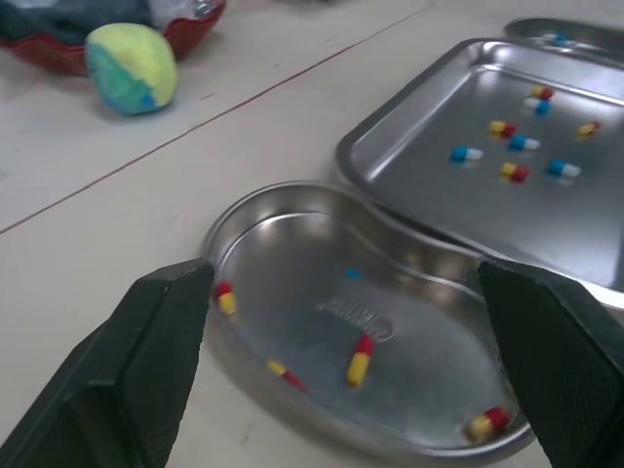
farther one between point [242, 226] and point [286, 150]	point [286, 150]
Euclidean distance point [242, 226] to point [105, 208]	9.5 cm
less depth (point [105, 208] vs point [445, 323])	point [445, 323]
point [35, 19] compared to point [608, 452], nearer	point [608, 452]
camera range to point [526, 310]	7.8 cm
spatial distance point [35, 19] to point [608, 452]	42.6 cm
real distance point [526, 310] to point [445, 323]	12.1 cm
